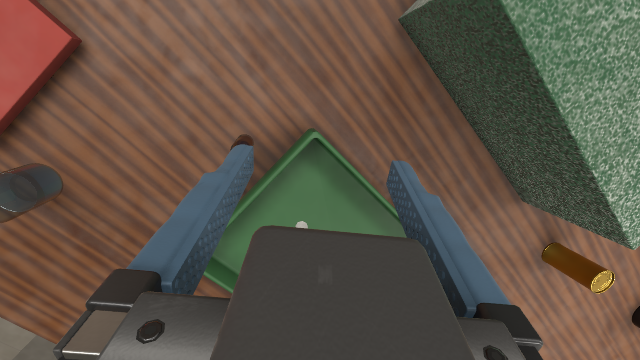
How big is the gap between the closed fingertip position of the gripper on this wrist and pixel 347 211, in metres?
0.33

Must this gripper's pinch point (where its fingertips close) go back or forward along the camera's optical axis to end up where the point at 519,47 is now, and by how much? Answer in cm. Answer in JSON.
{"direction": "forward", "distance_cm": 10.8}

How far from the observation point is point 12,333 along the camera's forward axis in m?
1.24

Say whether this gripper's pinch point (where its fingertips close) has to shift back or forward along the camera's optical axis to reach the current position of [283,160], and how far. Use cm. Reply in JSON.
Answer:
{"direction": "forward", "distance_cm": 24.0}

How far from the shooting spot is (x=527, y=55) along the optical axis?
27.6cm

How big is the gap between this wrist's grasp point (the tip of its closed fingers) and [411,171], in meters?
0.05

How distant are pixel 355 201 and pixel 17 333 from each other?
171.5 centimetres

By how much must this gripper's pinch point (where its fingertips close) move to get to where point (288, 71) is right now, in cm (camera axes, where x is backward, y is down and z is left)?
(-24.2, -15.0, 4.7)

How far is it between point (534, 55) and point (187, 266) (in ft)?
1.14

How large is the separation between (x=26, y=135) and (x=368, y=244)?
530 mm

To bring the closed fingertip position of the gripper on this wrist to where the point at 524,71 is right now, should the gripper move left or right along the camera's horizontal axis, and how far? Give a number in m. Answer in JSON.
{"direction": "right", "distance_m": 0.213}

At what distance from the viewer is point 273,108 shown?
1.386 feet

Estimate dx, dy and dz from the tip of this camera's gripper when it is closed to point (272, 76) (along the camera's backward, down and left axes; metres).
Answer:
(-0.240, -0.142, 0.070)

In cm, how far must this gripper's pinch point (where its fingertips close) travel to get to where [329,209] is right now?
31.8

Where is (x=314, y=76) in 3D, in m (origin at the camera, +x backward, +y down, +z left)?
(-0.418, -0.154, 0.008)

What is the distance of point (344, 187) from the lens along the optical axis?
47.3cm

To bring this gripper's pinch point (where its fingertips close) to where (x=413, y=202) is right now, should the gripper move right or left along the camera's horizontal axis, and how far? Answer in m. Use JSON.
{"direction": "right", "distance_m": 0.041}

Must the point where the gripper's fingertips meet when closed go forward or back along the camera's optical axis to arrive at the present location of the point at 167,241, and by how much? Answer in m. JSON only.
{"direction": "back", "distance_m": 0.081}

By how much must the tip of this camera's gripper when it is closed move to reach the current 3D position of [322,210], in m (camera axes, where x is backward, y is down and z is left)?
(-0.311, 0.061, -0.003)

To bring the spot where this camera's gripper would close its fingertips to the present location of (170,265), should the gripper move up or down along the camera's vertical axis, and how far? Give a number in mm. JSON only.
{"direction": "down", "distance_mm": 33}
